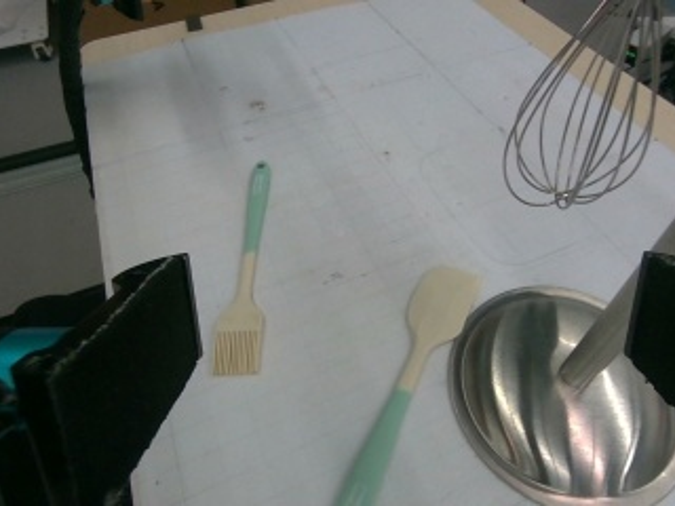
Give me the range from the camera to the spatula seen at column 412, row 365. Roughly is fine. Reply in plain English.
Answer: In camera coordinates, the spatula seen at column 412, row 365 has a depth of 12 inches.
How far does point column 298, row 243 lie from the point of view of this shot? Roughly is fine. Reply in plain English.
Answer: Relative to the camera, point column 298, row 243 sits at a depth of 15 inches.
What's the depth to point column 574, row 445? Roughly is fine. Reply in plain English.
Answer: The distance from the camera to point column 574, row 445 comes out to 10 inches.
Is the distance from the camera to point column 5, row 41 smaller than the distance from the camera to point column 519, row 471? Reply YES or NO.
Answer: NO
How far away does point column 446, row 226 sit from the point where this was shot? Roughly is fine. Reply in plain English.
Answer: The depth at point column 446, row 226 is 15 inches.
